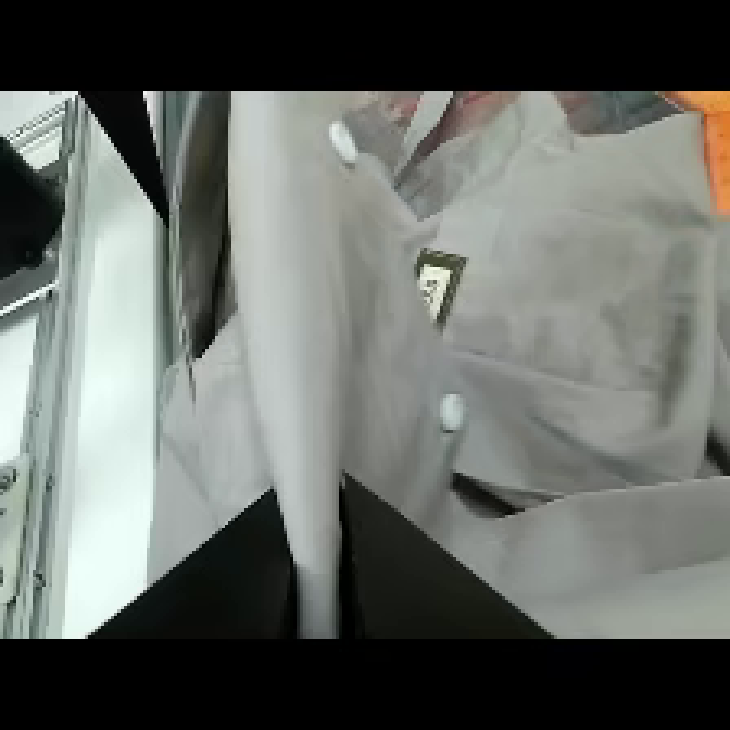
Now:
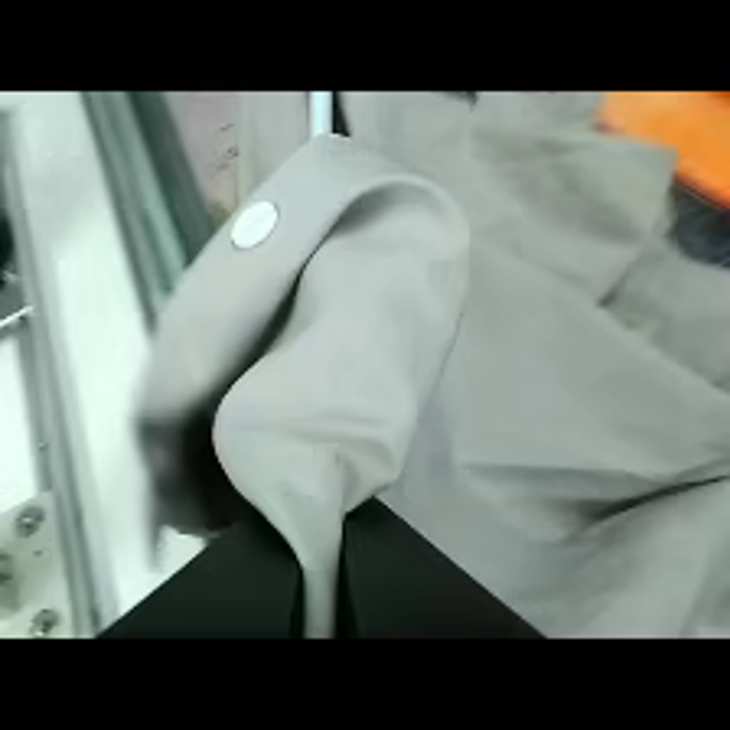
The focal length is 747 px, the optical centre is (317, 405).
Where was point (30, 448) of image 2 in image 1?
[27, 413]
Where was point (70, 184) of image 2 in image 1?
[123, 177]
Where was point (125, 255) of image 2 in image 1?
[152, 243]
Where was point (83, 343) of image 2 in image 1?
[96, 321]
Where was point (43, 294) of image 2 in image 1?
[74, 275]
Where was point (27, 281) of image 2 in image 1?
[63, 262]
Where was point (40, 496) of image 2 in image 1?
[20, 458]
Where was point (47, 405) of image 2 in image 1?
[49, 375]
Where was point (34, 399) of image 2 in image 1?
[41, 369]
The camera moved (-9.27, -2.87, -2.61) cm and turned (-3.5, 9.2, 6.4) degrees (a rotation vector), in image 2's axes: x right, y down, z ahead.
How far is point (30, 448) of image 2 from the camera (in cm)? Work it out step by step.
Match in image 1: (27, 413)
Lens distortion: small
Without the rotation = (27, 413) rotated by (3.5, -9.2, -6.4) degrees = (-121, 408)
Shift in x = -121 - 30 = -151 px
Pixels from centre = -121 - 317 = -438 px
Depth = (focal length * move right - pixels from centre * move ahead) / shift = (747 * (-9.27) - (-438) * (-2.61)) / (-151) = (-6924.69 - 1143.18) / (-151) = -8067.87 / (-151) = 53.4 cm
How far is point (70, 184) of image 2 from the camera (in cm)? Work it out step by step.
Match in image 1: (123, 177)
Lens distortion: small
Without the rotation = (123, 177) rotated by (3.5, -9.2, -6.4) degrees = (-47, 143)
Shift in x = -47 - 70 = -117 px
Pixels from centre = -47 - 317 = -364 px
Depth = (focal length * move right - pixels from centre * move ahead) / shift = (747 * (-9.27) - (-364) * (-2.61)) / (-117) = (-6924.69 - 950.04) / (-117) = -7874.73 / (-117) = 67.3 cm
